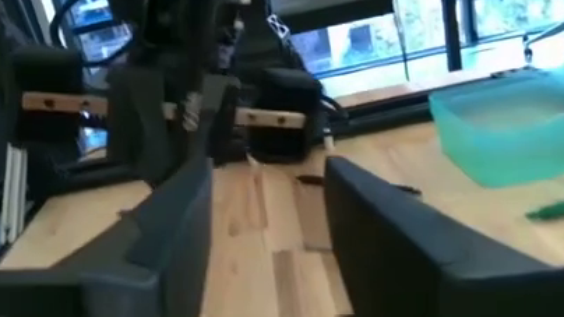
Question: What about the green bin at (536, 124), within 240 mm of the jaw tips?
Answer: No

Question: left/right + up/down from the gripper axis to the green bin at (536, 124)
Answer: Right by 281 mm, down by 119 mm

